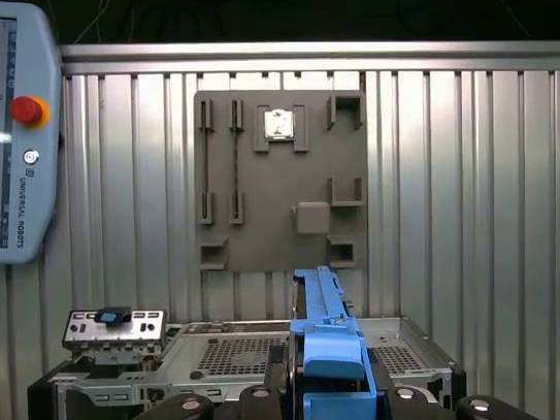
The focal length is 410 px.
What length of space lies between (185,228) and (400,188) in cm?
26.7

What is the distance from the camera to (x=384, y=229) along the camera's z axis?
1.621ft

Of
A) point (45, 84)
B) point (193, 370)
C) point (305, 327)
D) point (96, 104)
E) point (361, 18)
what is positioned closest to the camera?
point (305, 327)

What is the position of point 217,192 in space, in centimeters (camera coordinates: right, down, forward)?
(-7.4, -2.1, 48.9)

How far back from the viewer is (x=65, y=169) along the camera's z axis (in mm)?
500

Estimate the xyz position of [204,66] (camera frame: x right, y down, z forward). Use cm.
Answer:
(-9.0, -17.3, 49.3)

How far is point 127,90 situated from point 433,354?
0.447 metres

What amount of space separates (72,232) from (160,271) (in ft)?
0.381

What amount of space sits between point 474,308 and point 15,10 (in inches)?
25.17

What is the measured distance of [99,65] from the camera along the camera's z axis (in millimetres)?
495

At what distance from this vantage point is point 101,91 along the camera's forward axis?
0.500 m

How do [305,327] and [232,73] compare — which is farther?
[232,73]

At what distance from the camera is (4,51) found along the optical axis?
0.467 meters

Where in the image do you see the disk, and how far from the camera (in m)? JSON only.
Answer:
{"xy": [318, 308], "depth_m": 0.168}

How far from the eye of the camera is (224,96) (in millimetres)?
485

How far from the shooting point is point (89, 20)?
51.65 inches

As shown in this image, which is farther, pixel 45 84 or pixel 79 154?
pixel 79 154

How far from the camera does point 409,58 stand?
0.490 meters
